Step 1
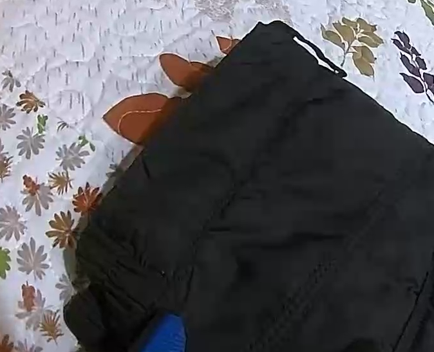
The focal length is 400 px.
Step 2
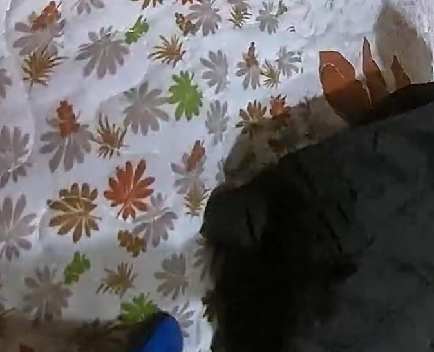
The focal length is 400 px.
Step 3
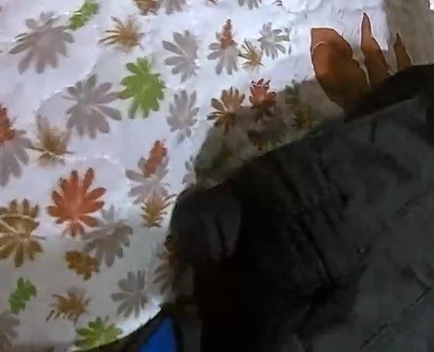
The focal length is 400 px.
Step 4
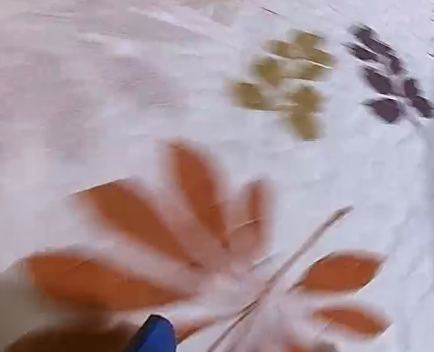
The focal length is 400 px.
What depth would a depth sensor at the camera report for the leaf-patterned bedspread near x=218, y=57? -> 21.8 centimetres.
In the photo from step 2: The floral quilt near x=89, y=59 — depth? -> 9.6 centimetres.
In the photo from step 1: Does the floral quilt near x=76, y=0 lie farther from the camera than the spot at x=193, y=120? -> Yes.
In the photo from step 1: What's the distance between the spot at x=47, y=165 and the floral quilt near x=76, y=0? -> 10.3 centimetres.
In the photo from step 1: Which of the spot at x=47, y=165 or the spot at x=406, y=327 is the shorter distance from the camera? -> The spot at x=406, y=327.
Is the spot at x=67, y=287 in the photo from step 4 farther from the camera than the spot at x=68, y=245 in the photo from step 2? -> Yes.
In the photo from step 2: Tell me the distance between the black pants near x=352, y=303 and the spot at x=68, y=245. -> 9.1 centimetres.
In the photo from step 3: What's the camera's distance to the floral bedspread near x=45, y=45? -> 7.8 centimetres.
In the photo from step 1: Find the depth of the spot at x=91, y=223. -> 12.7 centimetres.
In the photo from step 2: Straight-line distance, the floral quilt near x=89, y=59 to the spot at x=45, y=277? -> 5.4 centimetres.
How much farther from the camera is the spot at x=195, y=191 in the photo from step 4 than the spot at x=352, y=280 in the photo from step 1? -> 4.4 centimetres.
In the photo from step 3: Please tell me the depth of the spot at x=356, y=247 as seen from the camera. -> 10.3 centimetres.
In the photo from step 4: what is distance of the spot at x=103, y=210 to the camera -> 16.5 centimetres.
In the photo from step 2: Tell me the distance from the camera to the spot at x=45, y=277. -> 9.2 centimetres.
